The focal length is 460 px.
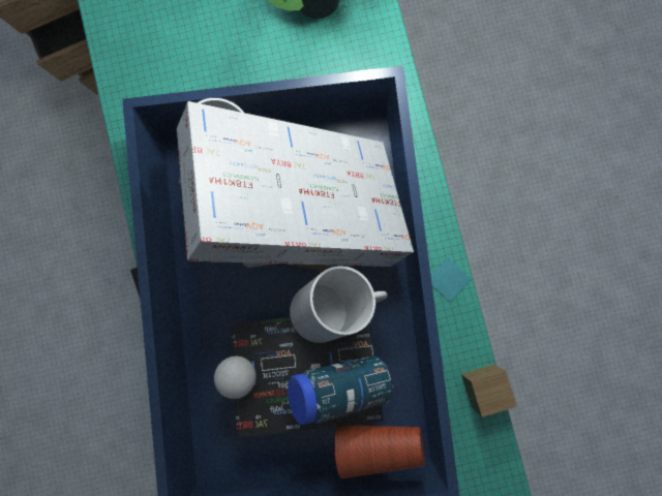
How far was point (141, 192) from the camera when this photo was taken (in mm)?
650

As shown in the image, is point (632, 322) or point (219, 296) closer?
point (219, 296)

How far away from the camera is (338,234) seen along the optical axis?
58.6 centimetres

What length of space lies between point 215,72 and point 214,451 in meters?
0.62

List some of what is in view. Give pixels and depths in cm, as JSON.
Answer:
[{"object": "cup", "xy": [377, 450], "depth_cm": 59.2}, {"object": "mug", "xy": [334, 305], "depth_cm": 68.7}, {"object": "box", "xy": [286, 193], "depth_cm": 57.0}, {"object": "ball", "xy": [235, 377], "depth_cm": 61.8}]

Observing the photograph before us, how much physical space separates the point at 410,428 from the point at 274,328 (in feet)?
0.77

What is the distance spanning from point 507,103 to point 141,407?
163.6 centimetres

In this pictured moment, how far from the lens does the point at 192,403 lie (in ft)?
2.44

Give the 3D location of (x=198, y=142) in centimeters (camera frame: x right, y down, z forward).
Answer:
(-15.3, -12.2, 53.5)

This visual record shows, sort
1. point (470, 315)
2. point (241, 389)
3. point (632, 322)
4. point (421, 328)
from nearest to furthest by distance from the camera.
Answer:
point (241, 389) < point (421, 328) < point (470, 315) < point (632, 322)

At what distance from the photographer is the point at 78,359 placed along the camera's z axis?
5.187 feet

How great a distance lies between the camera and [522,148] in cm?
161.6

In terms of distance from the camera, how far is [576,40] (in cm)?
163.9

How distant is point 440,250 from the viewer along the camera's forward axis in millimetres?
759

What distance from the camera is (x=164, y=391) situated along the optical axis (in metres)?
0.65

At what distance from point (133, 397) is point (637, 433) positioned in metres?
1.69

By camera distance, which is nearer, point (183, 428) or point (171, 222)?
point (183, 428)

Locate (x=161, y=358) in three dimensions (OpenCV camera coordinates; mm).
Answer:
(-238, 155, 654)
